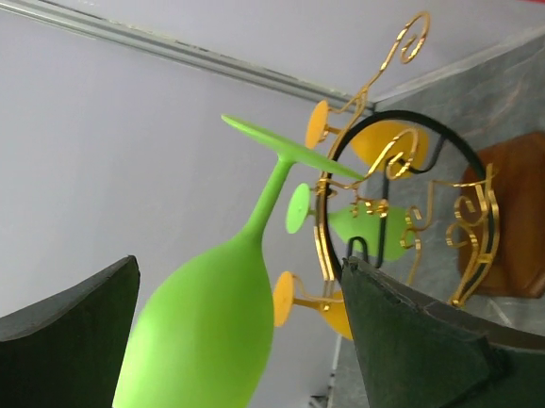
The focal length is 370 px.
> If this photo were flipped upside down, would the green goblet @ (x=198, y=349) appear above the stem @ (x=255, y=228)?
yes
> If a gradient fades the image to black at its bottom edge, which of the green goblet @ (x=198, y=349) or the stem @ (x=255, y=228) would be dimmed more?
the green goblet
